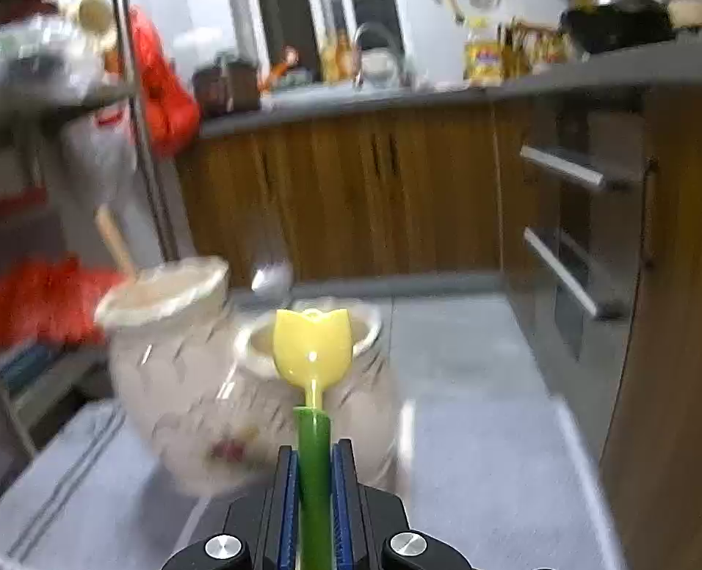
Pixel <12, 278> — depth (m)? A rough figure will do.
Looks like 0.63 metres.
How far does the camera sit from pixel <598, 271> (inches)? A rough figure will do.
28 inches or so.
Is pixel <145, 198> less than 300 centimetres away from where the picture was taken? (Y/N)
Y
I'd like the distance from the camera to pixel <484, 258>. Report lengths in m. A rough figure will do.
Roughly 1.67 metres from the viewpoint.
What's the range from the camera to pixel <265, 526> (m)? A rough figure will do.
Roughly 0.08 metres.
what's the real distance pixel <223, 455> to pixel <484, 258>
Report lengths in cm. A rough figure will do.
Best guess: 155 centimetres.
